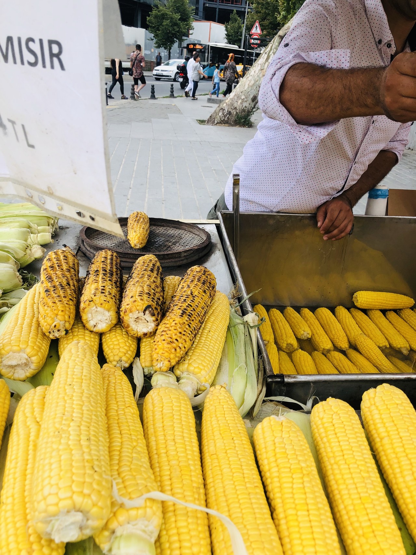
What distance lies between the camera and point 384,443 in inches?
50.1

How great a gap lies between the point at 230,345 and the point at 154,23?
1933 inches

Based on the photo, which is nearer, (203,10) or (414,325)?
(414,325)

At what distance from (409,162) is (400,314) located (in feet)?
32.1

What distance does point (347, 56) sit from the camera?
1.84m

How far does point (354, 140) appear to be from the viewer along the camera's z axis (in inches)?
106

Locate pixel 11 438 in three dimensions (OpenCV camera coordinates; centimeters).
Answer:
(-61, 50, 113)

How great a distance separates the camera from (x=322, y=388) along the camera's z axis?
62.5 inches

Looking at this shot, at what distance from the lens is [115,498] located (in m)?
0.84

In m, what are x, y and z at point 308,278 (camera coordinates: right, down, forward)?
(0.93, 0.01, 3.33)

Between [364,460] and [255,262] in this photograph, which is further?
[255,262]

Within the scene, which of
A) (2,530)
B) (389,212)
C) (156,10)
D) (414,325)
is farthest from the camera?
(156,10)

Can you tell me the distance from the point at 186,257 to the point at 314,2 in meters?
1.70

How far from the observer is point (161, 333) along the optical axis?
1487mm

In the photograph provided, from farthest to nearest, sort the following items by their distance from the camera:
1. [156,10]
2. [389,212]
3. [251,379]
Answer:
[156,10] > [389,212] > [251,379]

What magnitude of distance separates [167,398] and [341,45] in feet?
7.39

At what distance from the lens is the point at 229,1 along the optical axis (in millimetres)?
68000

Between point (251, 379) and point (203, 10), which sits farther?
point (203, 10)

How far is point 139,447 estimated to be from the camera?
3.54 ft

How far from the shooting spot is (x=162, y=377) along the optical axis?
143 centimetres

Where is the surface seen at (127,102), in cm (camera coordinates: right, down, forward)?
(-402, -874, 1803)

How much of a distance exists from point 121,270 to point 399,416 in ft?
4.60

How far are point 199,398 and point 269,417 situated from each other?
30cm
